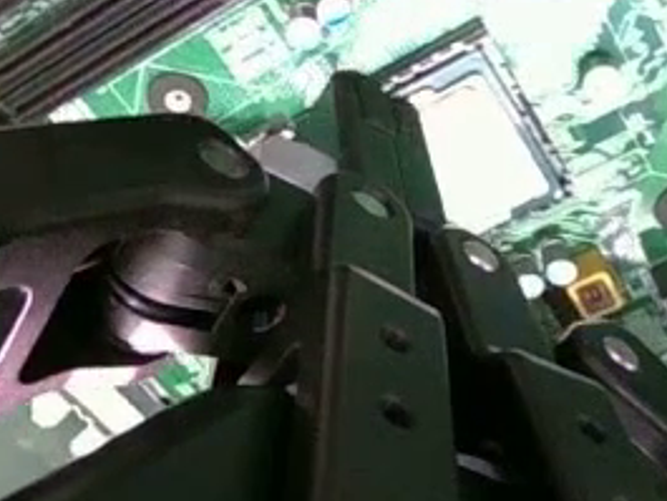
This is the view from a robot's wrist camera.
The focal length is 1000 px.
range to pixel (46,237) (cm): 9.2
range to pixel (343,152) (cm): 13.5
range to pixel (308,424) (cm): 8.1
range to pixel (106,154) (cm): 10.3
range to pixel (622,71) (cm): 19.2
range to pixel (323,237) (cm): 10.9
